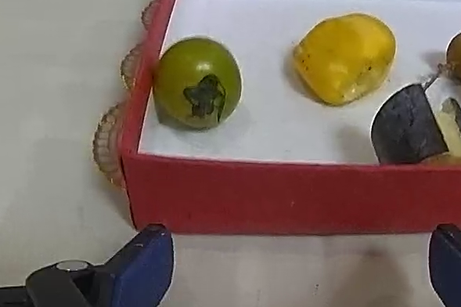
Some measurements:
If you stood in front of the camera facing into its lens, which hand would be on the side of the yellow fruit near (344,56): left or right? left
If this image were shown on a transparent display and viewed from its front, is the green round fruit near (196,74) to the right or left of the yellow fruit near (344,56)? left
